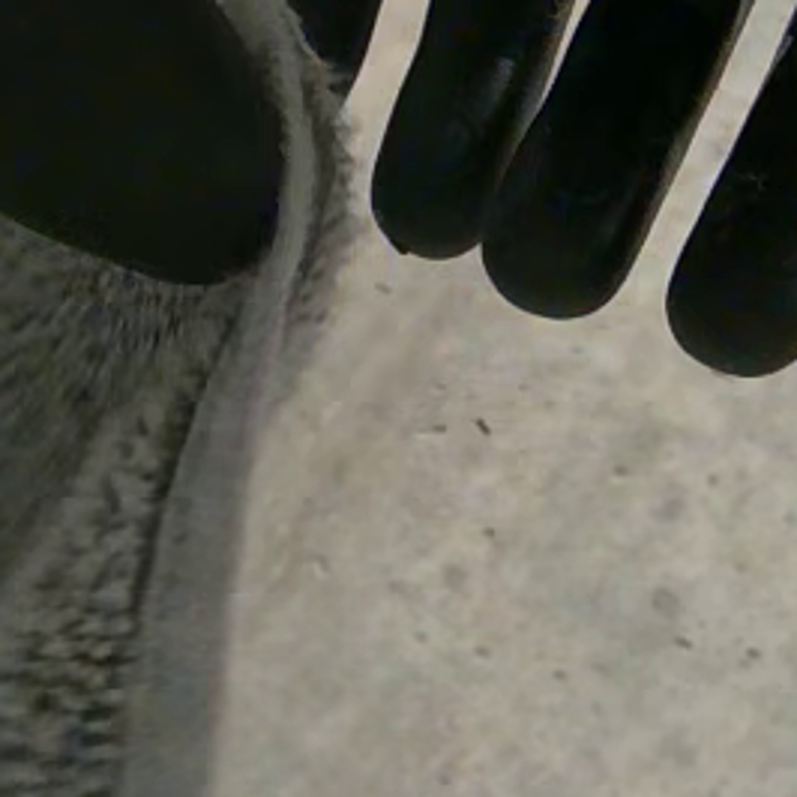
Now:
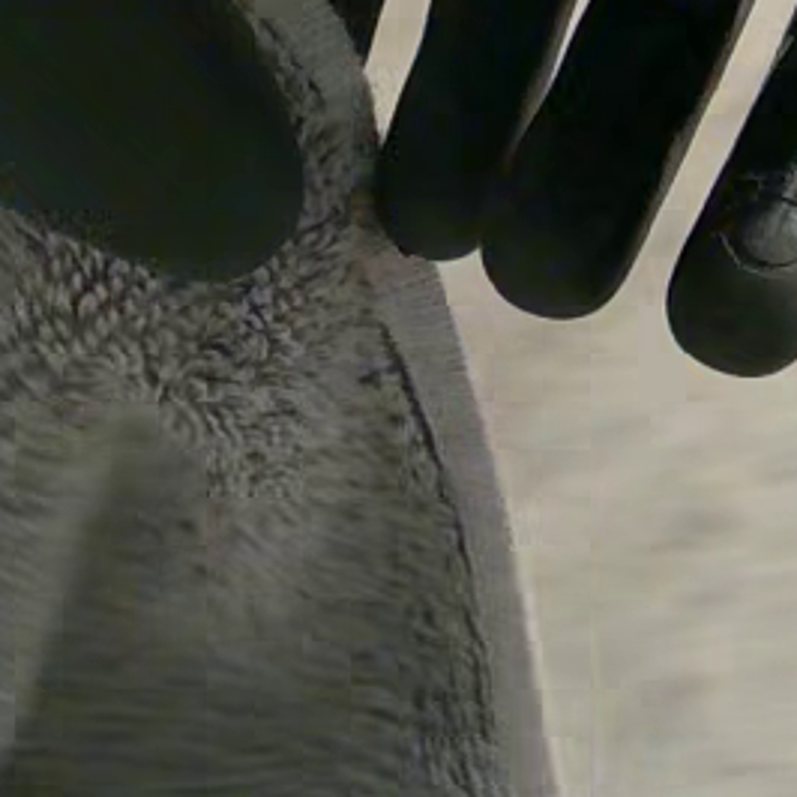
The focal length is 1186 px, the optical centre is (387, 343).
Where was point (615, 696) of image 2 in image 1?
[598, 633]
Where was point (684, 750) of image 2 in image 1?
[675, 666]
